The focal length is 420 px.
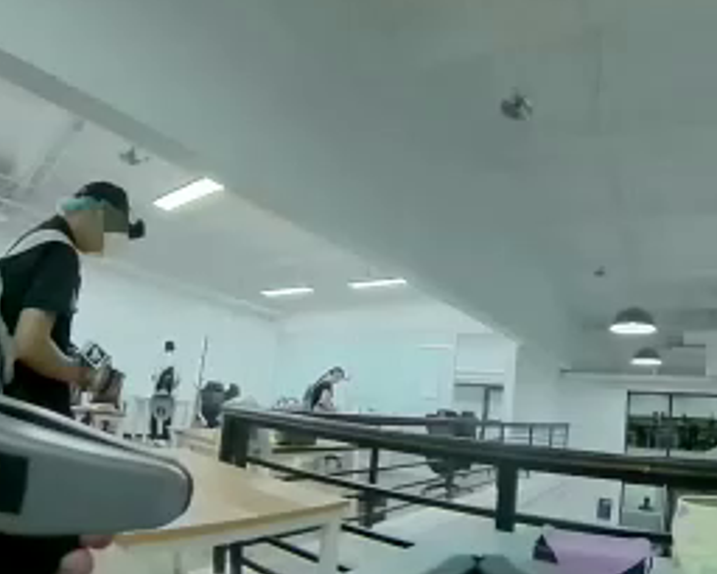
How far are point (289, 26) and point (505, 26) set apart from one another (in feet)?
4.391

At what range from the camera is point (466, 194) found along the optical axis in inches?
147.99

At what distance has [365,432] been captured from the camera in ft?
5.264

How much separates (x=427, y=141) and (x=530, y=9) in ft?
4.148

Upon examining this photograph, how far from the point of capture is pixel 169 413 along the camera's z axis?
6322mm

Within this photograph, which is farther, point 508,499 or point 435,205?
point 435,205

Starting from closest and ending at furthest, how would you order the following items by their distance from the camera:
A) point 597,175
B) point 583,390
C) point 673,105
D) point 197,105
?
point 197,105, point 673,105, point 597,175, point 583,390

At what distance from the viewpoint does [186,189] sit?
162.44 inches

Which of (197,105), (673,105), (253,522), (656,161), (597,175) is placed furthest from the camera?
(597,175)

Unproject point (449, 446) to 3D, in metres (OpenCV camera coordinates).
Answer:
(0.289, 0.537, 1.329)

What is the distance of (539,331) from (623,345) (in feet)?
6.184

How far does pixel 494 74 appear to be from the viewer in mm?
2878

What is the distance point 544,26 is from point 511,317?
10.345ft

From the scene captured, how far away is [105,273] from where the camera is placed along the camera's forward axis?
6.125m

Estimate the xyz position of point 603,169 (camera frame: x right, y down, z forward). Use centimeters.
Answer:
(212.2, -113.9, 334.2)

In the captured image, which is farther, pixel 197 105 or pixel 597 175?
pixel 597 175

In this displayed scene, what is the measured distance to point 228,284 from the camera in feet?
24.076

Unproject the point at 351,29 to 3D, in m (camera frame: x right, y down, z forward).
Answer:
(-0.119, -1.707, 2.714)

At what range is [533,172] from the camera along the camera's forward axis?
3682 millimetres

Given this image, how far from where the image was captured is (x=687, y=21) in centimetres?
191.7

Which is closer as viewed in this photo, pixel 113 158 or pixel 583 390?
pixel 113 158

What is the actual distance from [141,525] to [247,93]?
2464mm

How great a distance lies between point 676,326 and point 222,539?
6613 mm
